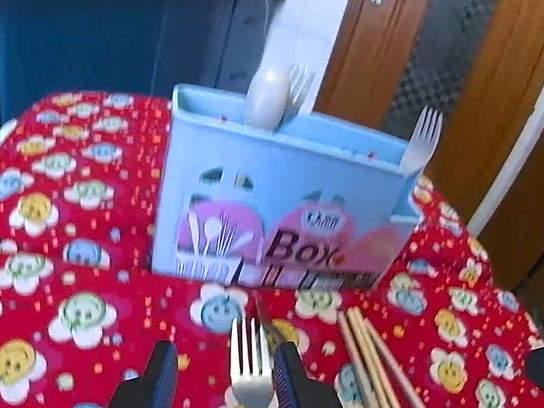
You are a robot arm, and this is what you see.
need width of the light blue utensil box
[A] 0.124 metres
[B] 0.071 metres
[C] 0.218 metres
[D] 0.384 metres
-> [A] 0.124 metres
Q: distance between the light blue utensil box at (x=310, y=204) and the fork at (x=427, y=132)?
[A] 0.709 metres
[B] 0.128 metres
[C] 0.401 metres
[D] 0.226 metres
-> [B] 0.128 metres
